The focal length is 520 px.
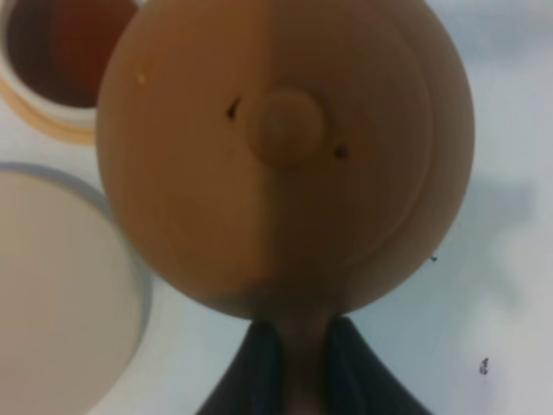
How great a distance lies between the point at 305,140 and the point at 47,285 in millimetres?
135

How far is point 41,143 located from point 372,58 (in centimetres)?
14.2

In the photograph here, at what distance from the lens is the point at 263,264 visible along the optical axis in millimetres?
120

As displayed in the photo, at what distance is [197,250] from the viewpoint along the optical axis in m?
0.121

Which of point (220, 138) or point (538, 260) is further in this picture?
point (538, 260)

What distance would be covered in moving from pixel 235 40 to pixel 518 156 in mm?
208

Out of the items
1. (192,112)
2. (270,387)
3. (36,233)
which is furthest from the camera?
(36,233)

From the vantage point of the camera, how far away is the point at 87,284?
209mm

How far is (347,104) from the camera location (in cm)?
12.3

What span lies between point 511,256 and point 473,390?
0.248 ft

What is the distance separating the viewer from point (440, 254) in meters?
0.274

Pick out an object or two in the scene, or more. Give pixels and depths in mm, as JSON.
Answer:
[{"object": "filled cup", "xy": [64, 42], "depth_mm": 193}, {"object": "teapot", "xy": [284, 146], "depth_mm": 122}]

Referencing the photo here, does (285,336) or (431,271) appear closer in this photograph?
(285,336)

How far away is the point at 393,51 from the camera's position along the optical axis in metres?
0.125

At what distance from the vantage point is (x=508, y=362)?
0.293 m

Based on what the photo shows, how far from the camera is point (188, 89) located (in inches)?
4.73

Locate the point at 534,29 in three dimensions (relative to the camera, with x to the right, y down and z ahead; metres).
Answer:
(0.132, -0.092, 0.273)

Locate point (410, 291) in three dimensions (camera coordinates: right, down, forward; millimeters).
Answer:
(68, 42, 270)
